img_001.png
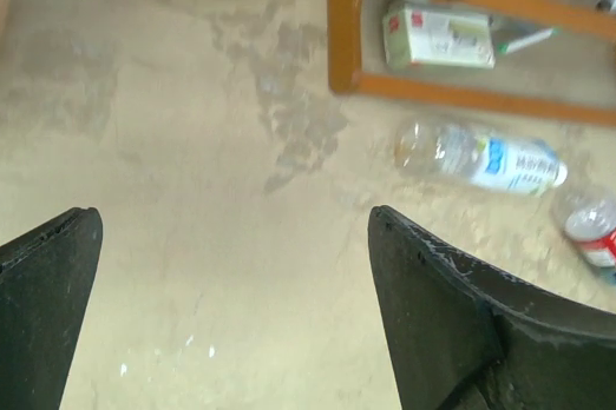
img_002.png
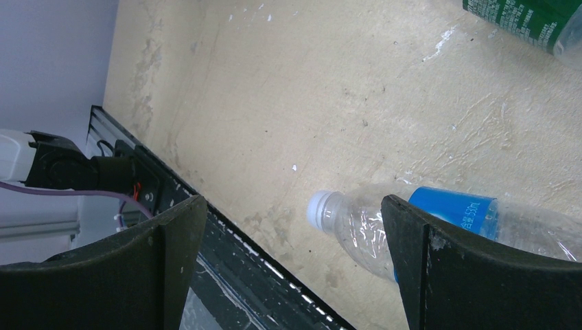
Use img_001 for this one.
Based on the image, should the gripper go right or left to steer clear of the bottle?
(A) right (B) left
(B) left
